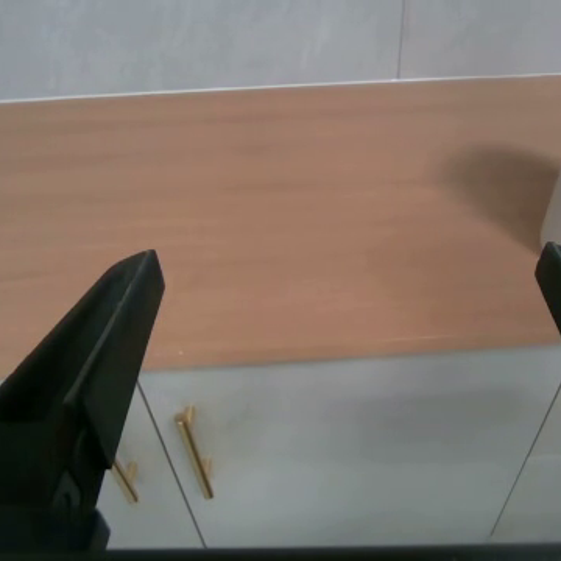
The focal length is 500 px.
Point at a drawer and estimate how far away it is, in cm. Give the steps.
Pixel: (366, 451)
Edge pixels: (176, 466), (530, 443)
Size in the image = sqrt((530 - 176)^2 + (466 - 443)^2) = 355 px
Real size: about 38.8 cm
Distance from the camera = focal length * real size / size in the image = 500 * 38.8 / 355 = 54.6 cm
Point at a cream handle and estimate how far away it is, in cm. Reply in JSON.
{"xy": [186, 418], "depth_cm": 44.2}
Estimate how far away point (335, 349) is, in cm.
39.2
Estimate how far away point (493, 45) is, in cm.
82.2
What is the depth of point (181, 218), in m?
0.524
